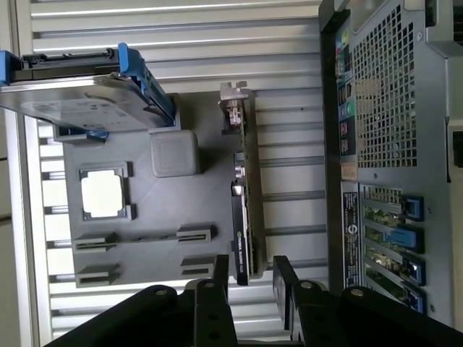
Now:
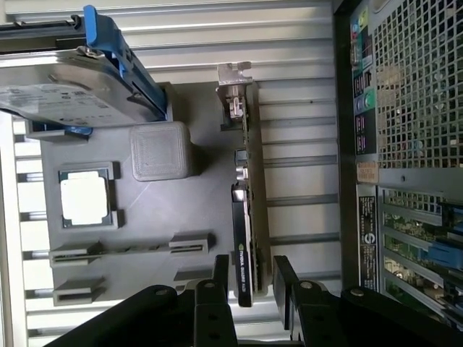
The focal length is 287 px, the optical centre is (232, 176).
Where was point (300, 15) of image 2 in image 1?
[291, 32]
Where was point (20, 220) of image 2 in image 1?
[44, 214]
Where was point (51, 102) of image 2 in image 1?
[80, 112]
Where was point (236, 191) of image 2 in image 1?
[235, 187]
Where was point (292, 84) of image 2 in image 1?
[285, 93]
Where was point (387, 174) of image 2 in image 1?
[364, 172]
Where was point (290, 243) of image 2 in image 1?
[283, 234]
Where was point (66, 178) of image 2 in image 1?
[86, 176]
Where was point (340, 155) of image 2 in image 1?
[326, 156]
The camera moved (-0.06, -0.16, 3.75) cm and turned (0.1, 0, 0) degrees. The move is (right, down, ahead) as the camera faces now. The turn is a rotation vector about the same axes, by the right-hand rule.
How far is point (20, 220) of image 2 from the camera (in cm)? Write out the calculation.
In image 1: (44, 214)
Lens distortion: small
Without the rotation = (44, 214) rotated by (-0.1, 0, 0) degrees = (44, 215)
Shift in x = 44 - 20 = 24 px
Pixels from centre = 44 - 232 = -188 px
Depth = (focal length · move right - pixels from centre · move ahead) / shift = (287 · (-0.06) - (-188) · 3.75) / 24 = (-17.22 - (-705)) / 24 = 687.78 / 24 = 28.7 cm
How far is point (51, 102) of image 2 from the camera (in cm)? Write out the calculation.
In image 1: (80, 112)
Lens distortion: small
Without the rotation = (80, 112) rotated by (-0.1, 0, 0) degrees = (80, 113)
Shift in x = 80 - 51 = 29 px
Pixels from centre = 80 - 232 = -152 px
Depth = (focal length · move right - pixels from centre · move ahead) / shift = (287 · (-0.06) - (-152) · 3.75) / 29 = (-17.22 - (-570)) / 29 = 552.78 / 29 = 19.1 cm
